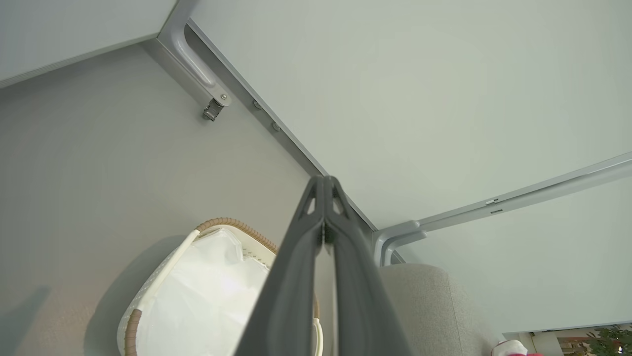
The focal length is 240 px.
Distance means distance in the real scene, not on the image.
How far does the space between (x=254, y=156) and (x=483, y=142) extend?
0.64 meters

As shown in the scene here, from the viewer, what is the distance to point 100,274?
14.03 inches

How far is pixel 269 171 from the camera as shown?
731 millimetres

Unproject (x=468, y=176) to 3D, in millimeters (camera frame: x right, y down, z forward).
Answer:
(454, 20, 719)

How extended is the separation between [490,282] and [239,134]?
1179mm

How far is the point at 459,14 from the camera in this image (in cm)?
48.4

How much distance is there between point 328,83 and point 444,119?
0.32 meters

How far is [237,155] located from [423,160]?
53.9cm

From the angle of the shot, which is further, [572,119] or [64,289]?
[572,119]

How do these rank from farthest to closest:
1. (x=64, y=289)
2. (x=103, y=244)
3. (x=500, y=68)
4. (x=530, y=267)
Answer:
(x=530, y=267) → (x=500, y=68) → (x=103, y=244) → (x=64, y=289)

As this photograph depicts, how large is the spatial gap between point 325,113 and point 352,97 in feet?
0.29

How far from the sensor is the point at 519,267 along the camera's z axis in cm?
91.3

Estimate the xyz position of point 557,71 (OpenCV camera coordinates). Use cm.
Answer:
(52.9, -21.5, 50.7)

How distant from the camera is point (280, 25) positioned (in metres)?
0.57

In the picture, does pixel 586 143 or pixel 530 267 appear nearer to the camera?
pixel 586 143

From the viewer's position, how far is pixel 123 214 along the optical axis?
16.17 inches

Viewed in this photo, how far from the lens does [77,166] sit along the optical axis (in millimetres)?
385

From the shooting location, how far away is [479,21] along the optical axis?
48.3cm

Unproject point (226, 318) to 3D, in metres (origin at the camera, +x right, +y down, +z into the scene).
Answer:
(-0.162, 0.268, 0.424)

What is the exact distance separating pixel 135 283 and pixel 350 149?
59.9 centimetres

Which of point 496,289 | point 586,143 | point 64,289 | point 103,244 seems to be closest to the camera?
point 64,289

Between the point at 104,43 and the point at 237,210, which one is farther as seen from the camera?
the point at 237,210

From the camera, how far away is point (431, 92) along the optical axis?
1.949ft
